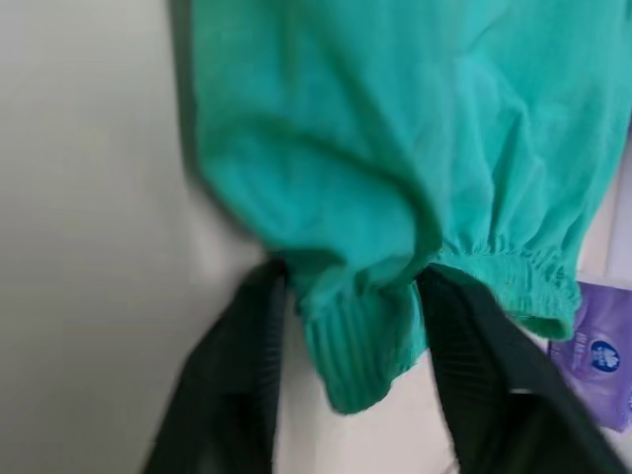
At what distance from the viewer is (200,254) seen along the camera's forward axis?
0.081 m

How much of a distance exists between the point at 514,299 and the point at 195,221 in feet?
0.376

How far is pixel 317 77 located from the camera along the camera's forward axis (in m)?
0.067

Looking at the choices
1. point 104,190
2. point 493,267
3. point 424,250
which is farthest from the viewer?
point 493,267

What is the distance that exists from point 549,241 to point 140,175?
142 millimetres

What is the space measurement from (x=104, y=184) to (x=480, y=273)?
10.9 centimetres

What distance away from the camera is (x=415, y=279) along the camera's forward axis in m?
0.092

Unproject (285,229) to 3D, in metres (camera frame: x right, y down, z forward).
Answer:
(-0.005, -0.001, 0.078)

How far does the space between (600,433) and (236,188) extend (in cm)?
7.2

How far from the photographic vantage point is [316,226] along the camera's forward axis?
0.259 feet

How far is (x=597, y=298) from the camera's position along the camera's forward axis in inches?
12.74

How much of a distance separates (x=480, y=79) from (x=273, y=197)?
0.071 metres

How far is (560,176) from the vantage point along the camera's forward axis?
138 mm

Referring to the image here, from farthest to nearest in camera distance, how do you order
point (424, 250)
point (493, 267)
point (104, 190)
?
point (493, 267) > point (424, 250) > point (104, 190)

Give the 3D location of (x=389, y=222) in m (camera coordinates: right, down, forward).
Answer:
(0.017, -0.003, 0.083)

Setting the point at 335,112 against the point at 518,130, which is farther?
the point at 518,130

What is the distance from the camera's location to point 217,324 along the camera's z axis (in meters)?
0.066

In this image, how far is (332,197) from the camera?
78mm

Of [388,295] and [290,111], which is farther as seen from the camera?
[388,295]

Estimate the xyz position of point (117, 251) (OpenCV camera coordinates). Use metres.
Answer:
(-0.035, 0.003, 0.070)

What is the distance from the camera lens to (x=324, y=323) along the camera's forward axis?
9.2cm

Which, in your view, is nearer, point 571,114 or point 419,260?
point 419,260

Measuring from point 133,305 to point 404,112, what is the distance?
0.062 meters
